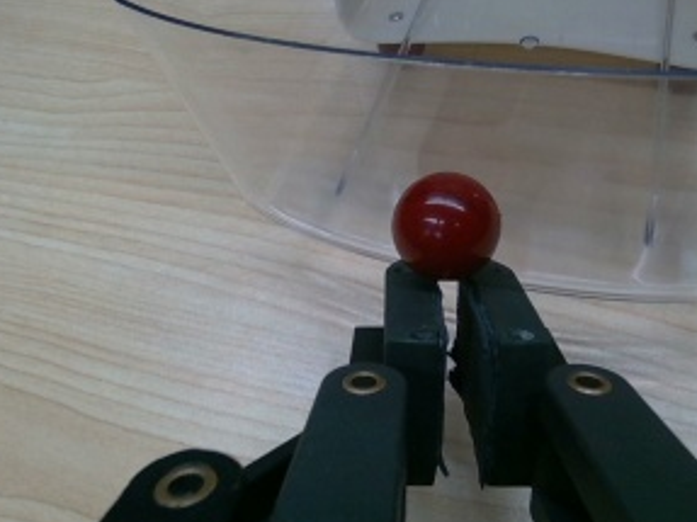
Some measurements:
Q1. Kindly provide the distance between the red ball @ [443, 227] and the spot at pixel [341, 362].
A1. approx. 52 millimeters

Q2. How far off is the red ball @ [443, 227] from whoever took this picture?
A2. approx. 92 millimeters

Q3. If I'm looking through this camera, how far away is the spot at pixel [343, 413]?
A3. approx. 68 millimeters

